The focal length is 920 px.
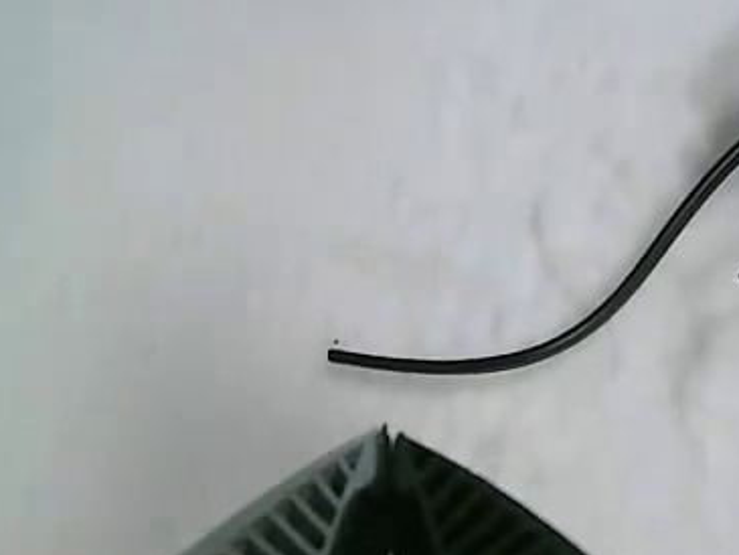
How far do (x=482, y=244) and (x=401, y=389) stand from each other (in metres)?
0.04

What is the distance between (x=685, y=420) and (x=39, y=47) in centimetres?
21.5

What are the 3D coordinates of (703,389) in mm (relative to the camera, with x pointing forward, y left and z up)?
(182, -67, -23)

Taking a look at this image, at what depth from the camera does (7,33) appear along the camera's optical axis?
29.2 cm

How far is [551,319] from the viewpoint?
0.20 meters

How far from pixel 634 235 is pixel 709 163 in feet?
0.08

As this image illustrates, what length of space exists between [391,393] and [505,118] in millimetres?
74

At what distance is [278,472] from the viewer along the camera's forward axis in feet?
0.67

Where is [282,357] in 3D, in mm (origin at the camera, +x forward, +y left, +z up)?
(215, 20, -19)

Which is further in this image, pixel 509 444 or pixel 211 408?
pixel 211 408

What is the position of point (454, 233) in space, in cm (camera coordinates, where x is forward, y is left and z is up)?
(21.6, -2.0, 1.0)

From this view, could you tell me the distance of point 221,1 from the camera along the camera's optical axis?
10.65 inches

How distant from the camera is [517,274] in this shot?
0.21 m

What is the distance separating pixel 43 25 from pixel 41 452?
5.35 inches

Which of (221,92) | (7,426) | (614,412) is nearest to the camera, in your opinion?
(614,412)

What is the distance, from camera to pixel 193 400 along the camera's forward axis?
217 mm

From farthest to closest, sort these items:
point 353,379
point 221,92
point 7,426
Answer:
1. point 221,92
2. point 7,426
3. point 353,379

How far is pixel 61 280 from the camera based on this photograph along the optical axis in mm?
245

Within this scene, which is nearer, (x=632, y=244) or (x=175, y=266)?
(x=632, y=244)

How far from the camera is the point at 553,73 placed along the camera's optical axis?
8.93 inches

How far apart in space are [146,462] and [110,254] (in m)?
0.06

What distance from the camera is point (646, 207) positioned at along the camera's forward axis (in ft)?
0.67

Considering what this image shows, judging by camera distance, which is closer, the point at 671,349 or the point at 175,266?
the point at 671,349
